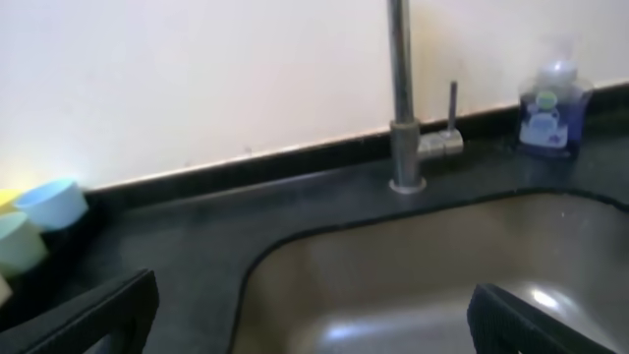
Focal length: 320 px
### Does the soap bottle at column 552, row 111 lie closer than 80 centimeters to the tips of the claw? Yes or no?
Yes.

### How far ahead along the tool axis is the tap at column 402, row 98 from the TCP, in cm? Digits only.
29.4

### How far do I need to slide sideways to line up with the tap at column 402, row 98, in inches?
right: 3.2

